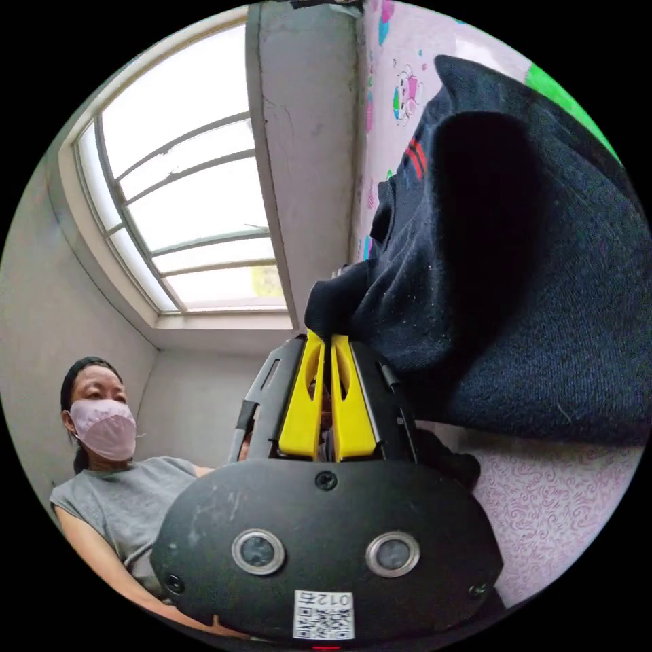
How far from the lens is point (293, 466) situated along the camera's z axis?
1.82 inches

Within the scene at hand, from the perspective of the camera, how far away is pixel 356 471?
0.148 feet
